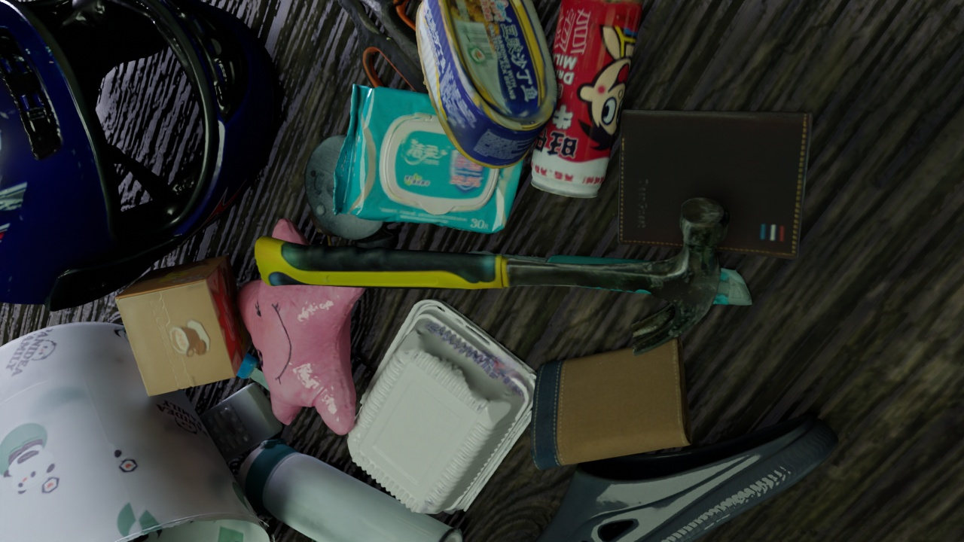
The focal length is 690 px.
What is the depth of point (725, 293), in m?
0.513
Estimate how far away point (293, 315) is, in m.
0.575
